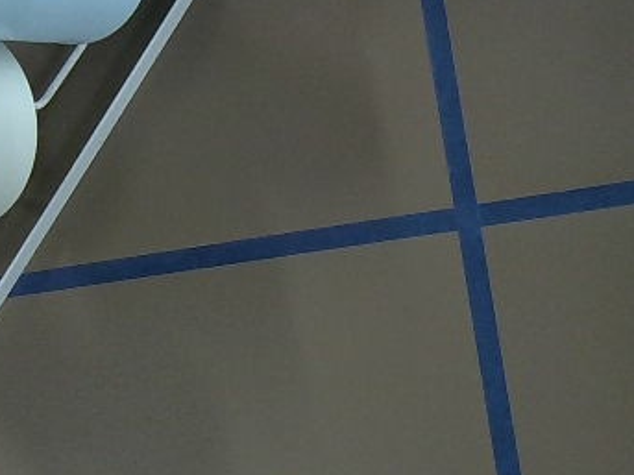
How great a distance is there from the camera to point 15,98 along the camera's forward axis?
288 mm

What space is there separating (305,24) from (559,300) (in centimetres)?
16.1

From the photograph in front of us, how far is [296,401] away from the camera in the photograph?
377 mm

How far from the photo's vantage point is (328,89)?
1.231ft

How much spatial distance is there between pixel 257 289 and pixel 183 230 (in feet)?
0.14

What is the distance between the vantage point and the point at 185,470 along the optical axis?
38.1cm

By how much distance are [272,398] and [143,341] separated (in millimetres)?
63

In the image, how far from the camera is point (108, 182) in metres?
0.38

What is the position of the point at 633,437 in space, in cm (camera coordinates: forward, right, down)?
(36.5, 13.2, 8.3)

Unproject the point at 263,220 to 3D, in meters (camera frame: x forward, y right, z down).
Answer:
(0.378, -0.024, -0.007)

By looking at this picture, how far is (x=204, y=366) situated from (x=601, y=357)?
17.0cm

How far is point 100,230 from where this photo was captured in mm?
383

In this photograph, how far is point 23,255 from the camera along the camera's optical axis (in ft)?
1.25

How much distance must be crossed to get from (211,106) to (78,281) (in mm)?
99

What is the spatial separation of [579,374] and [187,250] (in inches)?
6.93

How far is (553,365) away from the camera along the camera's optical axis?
36.8 centimetres

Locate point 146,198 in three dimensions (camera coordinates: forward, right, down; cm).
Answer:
(38.2, -7.6, -1.7)

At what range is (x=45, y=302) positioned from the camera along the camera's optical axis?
386mm
